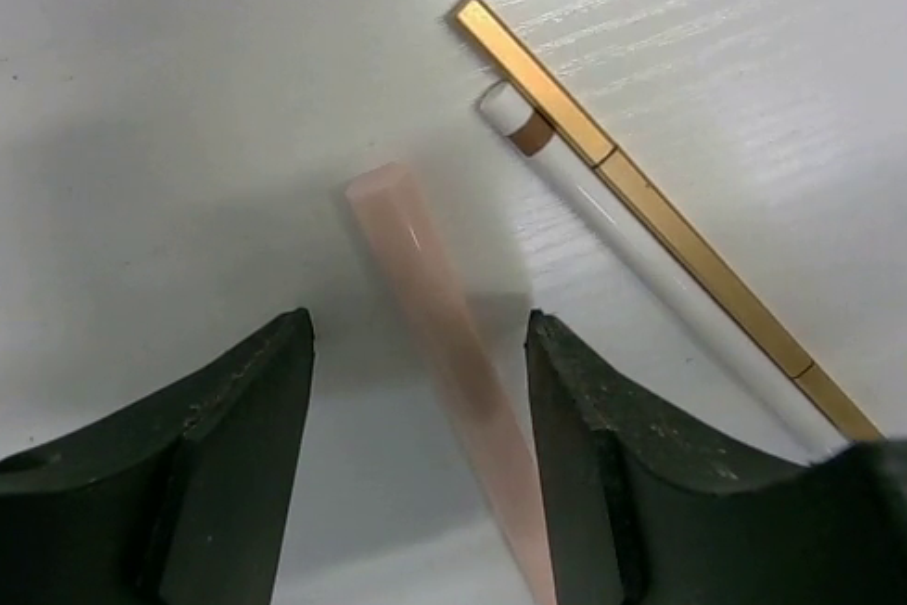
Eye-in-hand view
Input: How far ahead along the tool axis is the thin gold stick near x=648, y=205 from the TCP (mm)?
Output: 15 millimeters.
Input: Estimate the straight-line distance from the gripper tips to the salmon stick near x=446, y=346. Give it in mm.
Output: 10 millimeters.
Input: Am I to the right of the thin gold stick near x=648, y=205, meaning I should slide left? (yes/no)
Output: No.
